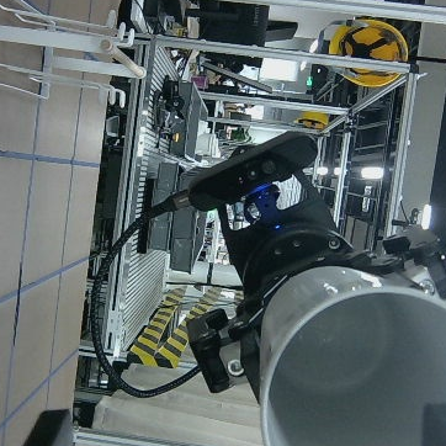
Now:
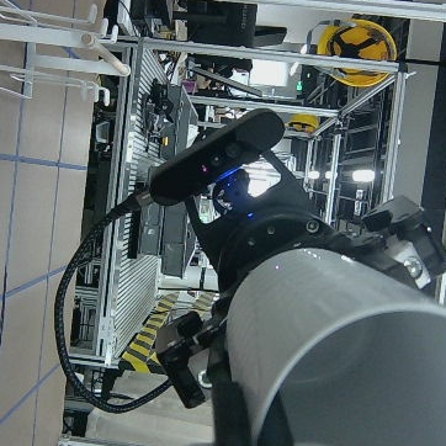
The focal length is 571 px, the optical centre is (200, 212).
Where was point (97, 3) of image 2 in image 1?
[114, 5]
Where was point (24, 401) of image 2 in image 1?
[36, 392]
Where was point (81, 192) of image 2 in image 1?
[94, 189]
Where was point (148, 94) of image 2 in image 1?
[160, 90]
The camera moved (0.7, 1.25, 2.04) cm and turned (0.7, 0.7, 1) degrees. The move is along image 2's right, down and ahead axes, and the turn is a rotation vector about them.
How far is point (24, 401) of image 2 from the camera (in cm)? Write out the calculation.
Match in image 1: (36, 392)
Lens distortion: small
Corrected for the turn = (36, 392) rotated by (-0.7, -0.7, -1) degrees = (31, 403)
Parallax in x = 31 - 24 = 7 px, too small to triangulate
Estimated depth: about 116.4 cm
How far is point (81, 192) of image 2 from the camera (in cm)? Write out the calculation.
Match in image 1: (94, 189)
Lens distortion: small
Corrected for the turn = (94, 189) rotated by (-0.7, -0.7, -1) degrees = (86, 198)
Parallax in y = 198 - 192 = 6 px, too small to triangulate
Estimated depth: about 142.7 cm
